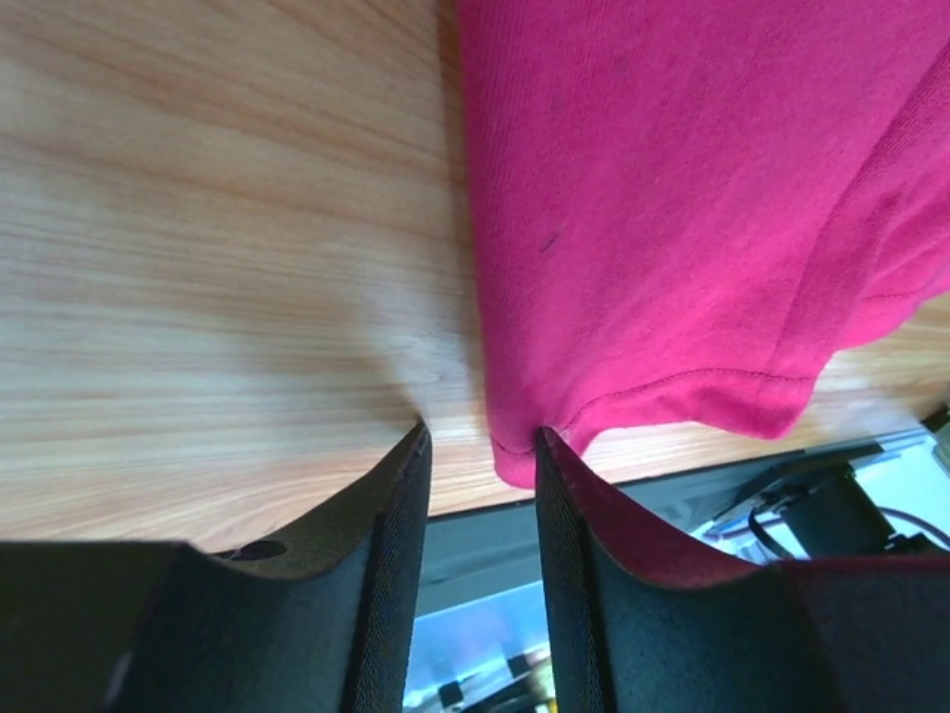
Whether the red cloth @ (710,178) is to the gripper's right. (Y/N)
Y
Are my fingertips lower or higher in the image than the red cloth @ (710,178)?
lower
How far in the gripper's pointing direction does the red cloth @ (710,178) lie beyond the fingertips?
approx. 0.9 centimeters
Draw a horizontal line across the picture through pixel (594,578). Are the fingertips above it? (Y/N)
Y
